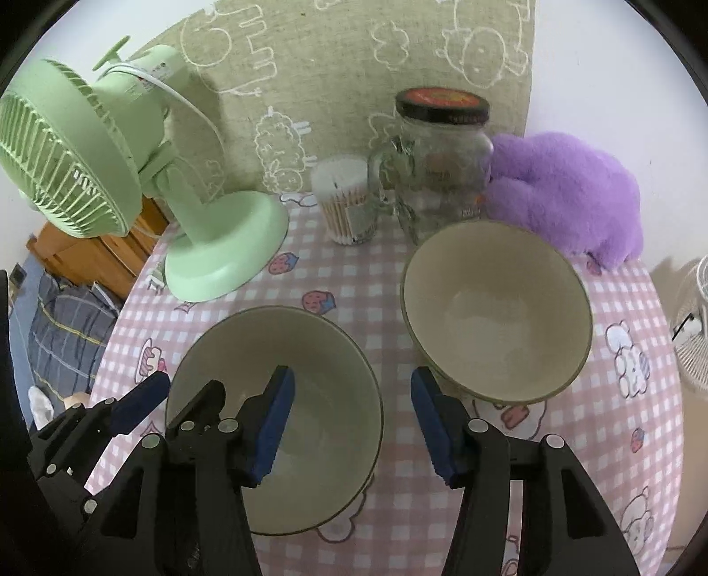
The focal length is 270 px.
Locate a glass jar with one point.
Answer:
[437,163]

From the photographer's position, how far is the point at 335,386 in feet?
0.48

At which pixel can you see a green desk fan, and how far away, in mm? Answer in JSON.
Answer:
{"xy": [212, 247], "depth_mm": 271}

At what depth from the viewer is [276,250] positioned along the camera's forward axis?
278mm

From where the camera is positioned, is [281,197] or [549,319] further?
[281,197]

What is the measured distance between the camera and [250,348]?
159 millimetres

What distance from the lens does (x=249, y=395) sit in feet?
0.54

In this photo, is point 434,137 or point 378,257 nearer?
point 434,137

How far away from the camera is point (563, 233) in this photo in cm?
19.8

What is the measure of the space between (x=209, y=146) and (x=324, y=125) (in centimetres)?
15.8

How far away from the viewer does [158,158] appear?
17.6 cm

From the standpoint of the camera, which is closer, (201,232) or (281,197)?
(201,232)

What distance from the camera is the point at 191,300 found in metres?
0.26

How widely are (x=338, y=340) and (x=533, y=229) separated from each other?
216 mm

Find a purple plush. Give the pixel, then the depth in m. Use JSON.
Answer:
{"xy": [562, 195], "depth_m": 0.186}

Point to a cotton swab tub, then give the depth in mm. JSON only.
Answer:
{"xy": [345, 204], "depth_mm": 226}

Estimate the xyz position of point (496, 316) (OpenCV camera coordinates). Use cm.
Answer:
(10.3, 0.9, 17.5)

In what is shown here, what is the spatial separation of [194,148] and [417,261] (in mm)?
330

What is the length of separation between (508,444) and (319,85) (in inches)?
12.44

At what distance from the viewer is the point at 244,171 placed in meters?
0.32

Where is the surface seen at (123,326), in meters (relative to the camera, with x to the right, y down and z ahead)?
(-0.295, 0.029, 0.261)
